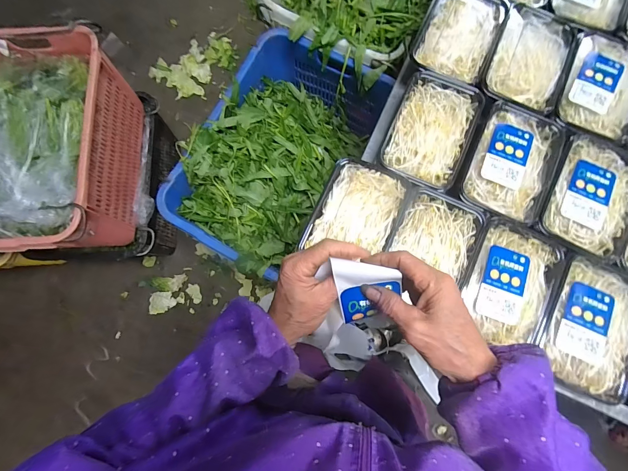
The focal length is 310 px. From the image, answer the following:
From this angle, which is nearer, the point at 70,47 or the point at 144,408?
the point at 144,408

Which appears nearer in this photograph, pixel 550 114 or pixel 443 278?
pixel 443 278

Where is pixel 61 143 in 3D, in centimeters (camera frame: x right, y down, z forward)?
(-65.7, -23.9, 79.6)

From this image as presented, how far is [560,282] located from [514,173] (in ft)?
0.563

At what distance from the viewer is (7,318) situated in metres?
1.232

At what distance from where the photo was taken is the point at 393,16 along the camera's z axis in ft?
2.668

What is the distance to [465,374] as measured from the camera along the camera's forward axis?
248 millimetres

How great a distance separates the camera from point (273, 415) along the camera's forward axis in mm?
300

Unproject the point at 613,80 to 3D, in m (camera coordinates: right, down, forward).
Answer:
(0.488, -0.252, 0.498)

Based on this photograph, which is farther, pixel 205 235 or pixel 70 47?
pixel 70 47

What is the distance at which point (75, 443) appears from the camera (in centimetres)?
23.9

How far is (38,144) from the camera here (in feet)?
2.555

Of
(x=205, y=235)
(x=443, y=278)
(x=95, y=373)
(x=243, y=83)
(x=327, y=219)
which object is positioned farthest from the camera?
(x=95, y=373)

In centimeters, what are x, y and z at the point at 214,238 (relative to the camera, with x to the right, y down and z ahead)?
(-25.1, 0.6, 76.8)

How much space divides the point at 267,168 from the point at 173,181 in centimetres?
23.4

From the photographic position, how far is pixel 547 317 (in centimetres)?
43.4

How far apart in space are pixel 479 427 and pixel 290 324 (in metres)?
0.174

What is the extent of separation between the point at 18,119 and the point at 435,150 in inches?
39.07

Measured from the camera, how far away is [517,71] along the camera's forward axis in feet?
1.647

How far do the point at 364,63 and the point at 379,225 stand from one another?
578 millimetres

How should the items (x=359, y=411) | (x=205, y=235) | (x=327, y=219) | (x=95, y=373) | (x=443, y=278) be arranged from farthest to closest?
(x=95, y=373) → (x=205, y=235) → (x=327, y=219) → (x=359, y=411) → (x=443, y=278)

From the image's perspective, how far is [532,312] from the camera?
43.3 centimetres

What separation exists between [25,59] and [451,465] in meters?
1.287
